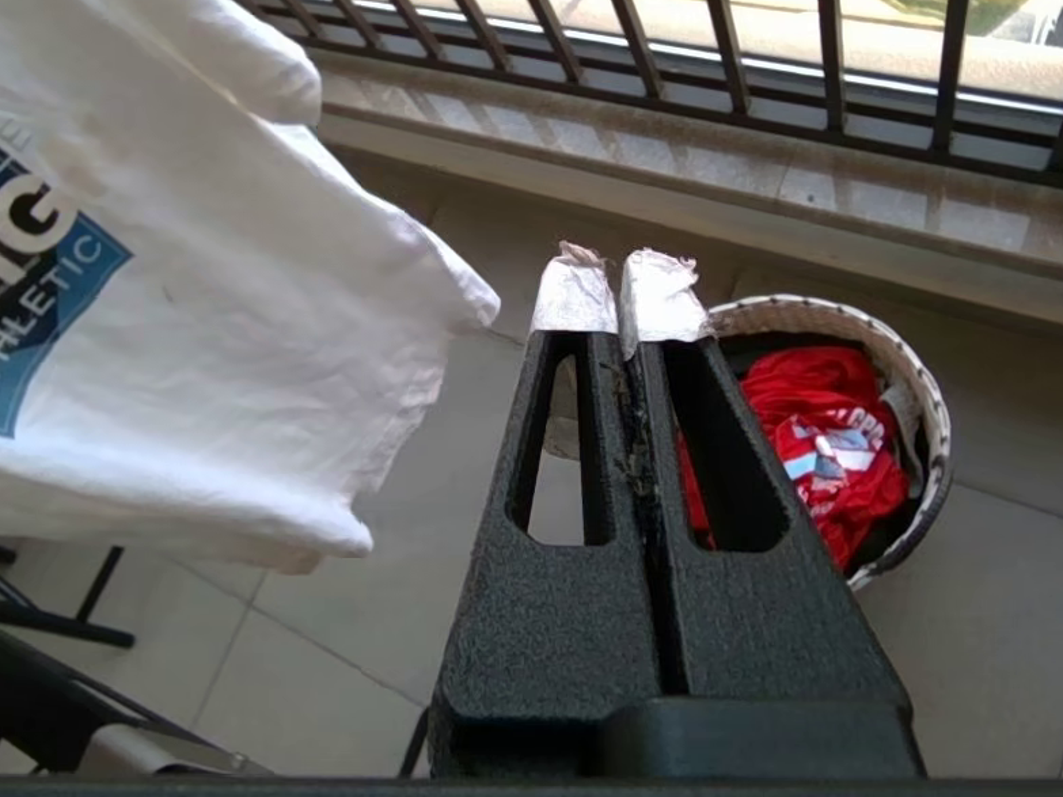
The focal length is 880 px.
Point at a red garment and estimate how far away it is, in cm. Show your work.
Location: (809, 387)
Edge pixels: (792, 349), (879, 518)
Size in pixels = sqrt((879 - 792)^2 + (518 - 349)^2) = 190 px
Actual size: about 21.8 cm
Depth = focal length * actual size / size in pixels = 880 * 21.8 / 190 = 101.0 cm
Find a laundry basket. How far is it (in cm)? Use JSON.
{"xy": [767, 312], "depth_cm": 107.1}
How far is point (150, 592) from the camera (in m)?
1.541
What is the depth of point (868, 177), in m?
1.120
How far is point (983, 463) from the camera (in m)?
1.183
